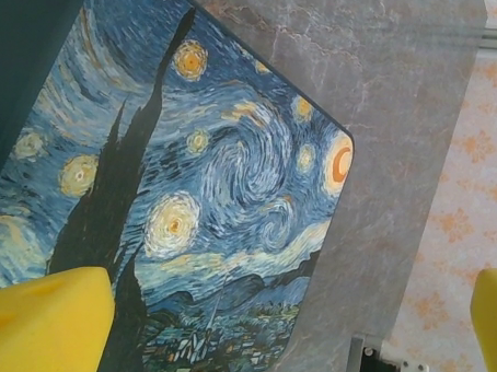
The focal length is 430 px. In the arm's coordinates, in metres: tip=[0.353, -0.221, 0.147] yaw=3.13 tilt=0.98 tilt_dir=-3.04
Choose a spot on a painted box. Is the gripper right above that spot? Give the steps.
Painted box: pixel (181, 161)
Spot straight below the gripper: (123, 209)
Gap right in the image ≈ 0.022 m
Gap up in the image ≈ 0.007 m
Image right, in the arm's axes = (cos(yaw), sin(yaw)) = (cos(3.13), sin(3.13)) = (-1.000, 0.012)
Image up, in the arm's axes = (-sin(yaw), cos(yaw)) = (-0.012, -1.000)
Move = gap right · image right + gap up · image up = 0.022 · (-1.000, 0.012) + 0.007 · (-0.012, -1.000) = (-0.022, -0.007) m
Goal = tip + move = (0.353, -0.221) + (-0.022, -0.007) = (0.331, -0.228) m
Distance to move = √((-0.022)² + (-0.007)²) = 0.023 m
Lined up (within 0.02 m)? 0.023 ≥ 0.02, so no
